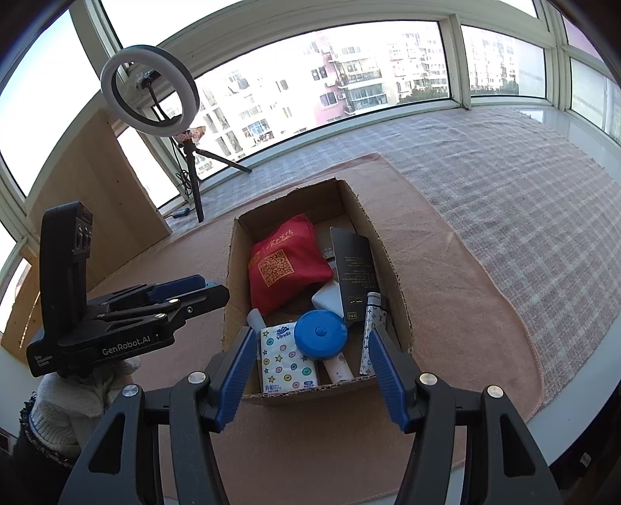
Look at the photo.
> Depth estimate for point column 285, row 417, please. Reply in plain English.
That's 214 millimeters.
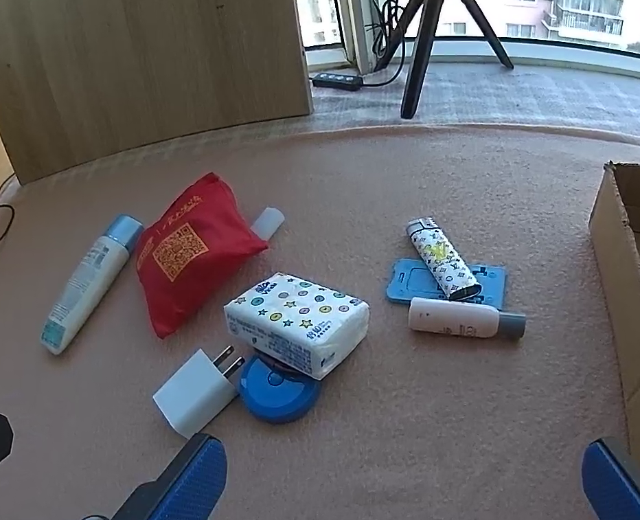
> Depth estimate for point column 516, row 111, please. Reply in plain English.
That's 415 millimeters.
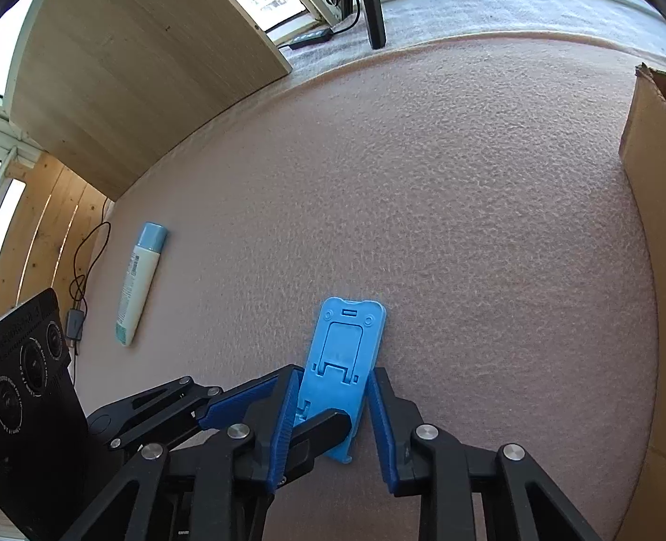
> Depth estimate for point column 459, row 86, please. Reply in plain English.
That's 160 millimeters.
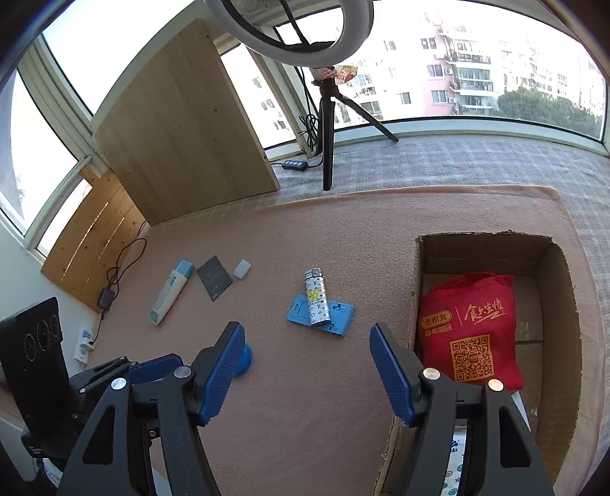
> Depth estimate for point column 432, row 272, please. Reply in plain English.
That's 241 millimeters.
